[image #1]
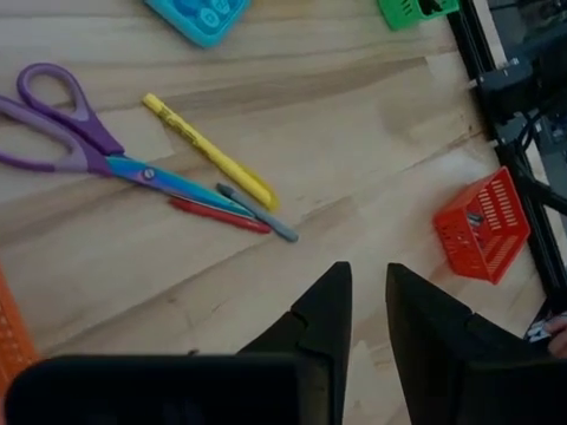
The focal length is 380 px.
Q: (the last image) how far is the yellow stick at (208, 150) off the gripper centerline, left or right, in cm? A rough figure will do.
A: left: 12 centimeters
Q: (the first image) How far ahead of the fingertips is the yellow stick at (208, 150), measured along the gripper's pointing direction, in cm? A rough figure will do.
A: about 22 centimeters
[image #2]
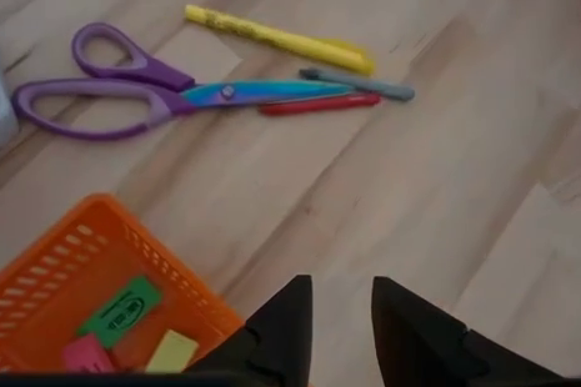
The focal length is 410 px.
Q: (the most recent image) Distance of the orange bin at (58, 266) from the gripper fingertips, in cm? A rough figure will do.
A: about 17 centimeters
